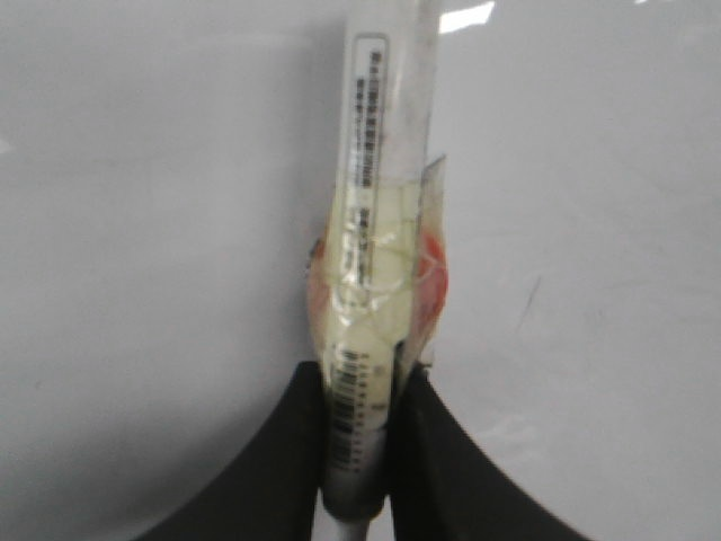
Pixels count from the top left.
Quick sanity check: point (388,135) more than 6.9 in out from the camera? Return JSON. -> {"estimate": false}
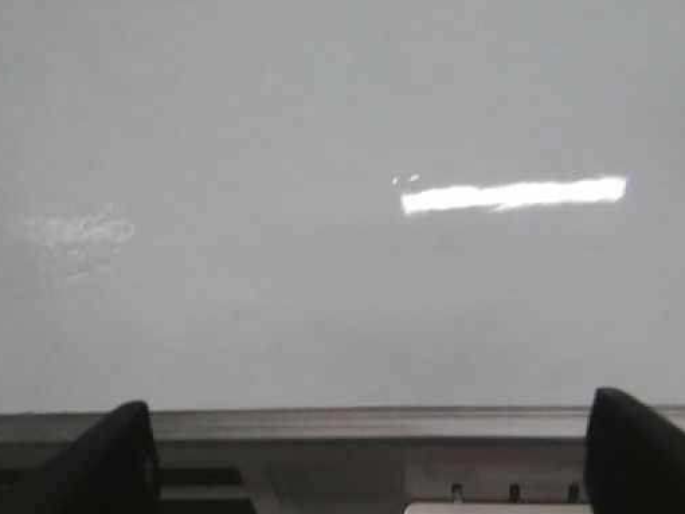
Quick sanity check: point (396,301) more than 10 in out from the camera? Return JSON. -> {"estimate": true}
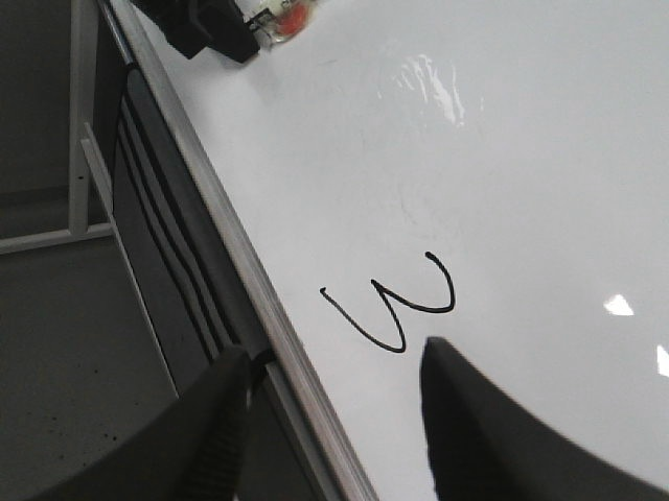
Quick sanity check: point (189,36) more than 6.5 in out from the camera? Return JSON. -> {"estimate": true}
